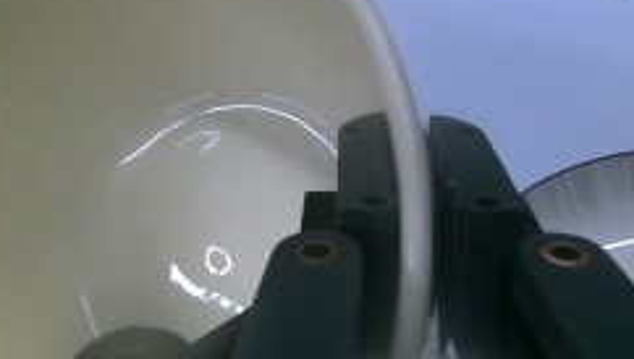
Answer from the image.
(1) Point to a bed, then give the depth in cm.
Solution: Can't see any bed.
(2) Tell me the distance between the camera and the spot at pixel <535, 197>. (in cm) Just the number.
Solution: 21.9
(3) Quick one: the spot at pixel <48, 169> nearer the lens than the spot at pixel <478, 279>?
Solution: No.
(4) Where in the image do you see the cream bowl, and how far from the camera (in cm)?
Solution: <64, 169>, 15.4 centimetres
